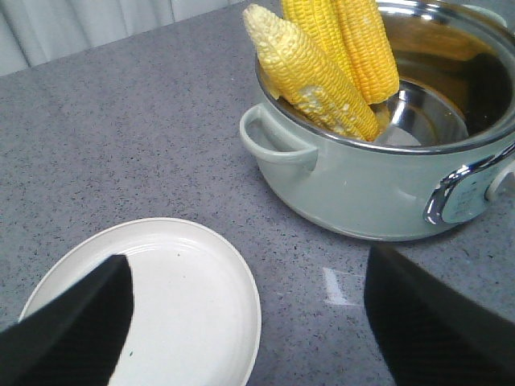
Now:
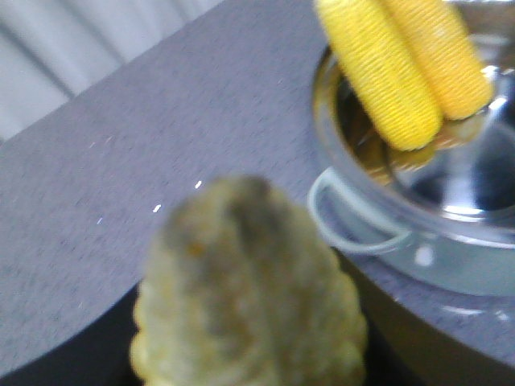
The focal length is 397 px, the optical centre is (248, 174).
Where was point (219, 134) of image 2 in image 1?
[168, 111]
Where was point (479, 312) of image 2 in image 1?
hidden
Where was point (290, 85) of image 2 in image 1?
[240, 83]
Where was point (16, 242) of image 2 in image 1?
out of view
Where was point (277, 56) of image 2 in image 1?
[233, 62]
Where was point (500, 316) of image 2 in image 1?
hidden
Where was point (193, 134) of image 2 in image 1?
[143, 108]
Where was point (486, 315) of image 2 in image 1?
hidden
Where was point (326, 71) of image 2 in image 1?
hidden
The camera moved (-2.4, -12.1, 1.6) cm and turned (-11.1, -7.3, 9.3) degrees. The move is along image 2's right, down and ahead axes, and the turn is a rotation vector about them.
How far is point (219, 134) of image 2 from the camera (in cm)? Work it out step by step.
Match in image 1: (168, 111)
Lens distortion: small
Without the rotation = (168, 111) rotated by (11.1, 7.3, -9.3) degrees = (201, 41)
Disparity in y = 41 - 134 = -93 px
Pixels from centre = 41 - 174 = -133 px
Depth = (focal length * move down - pixels from centre * move ahead) / disparity = (397 * (-12.1) - (-133) * 1.6) / (-93) = (-4803.7 - (-212.8)) / (-93) = -4590.9 / (-93) = 49.4 cm
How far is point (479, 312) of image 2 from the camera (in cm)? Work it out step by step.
Match in image 1: hidden, so can't triangulate
Depth by eye ~ 33.4 cm
